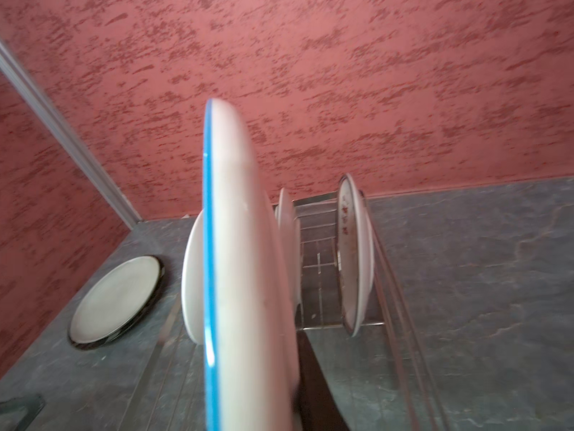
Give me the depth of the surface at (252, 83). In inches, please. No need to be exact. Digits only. 19
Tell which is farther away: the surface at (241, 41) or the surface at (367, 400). surface at (241, 41)
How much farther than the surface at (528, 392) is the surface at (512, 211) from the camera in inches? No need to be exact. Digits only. 7
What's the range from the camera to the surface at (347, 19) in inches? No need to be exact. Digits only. 16
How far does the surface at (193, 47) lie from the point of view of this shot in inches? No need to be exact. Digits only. 18
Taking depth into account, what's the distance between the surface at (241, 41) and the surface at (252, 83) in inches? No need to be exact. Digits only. 3
